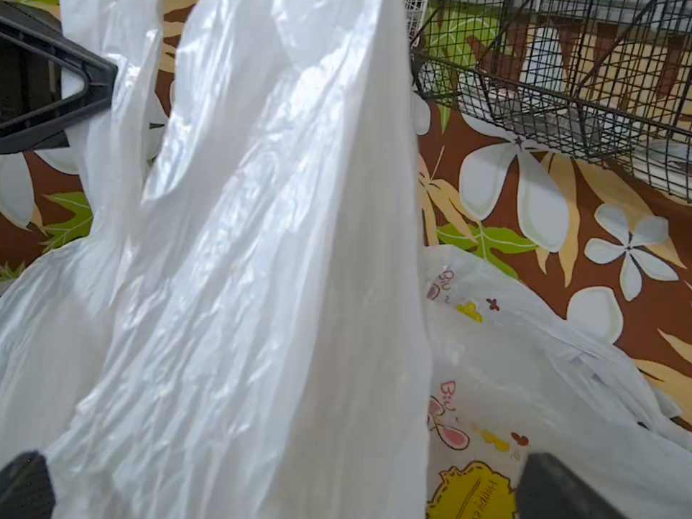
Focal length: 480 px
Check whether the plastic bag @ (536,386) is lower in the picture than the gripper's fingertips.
No.
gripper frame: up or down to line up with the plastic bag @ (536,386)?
Down.
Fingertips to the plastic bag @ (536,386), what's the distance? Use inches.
Roughly 14.9 inches.
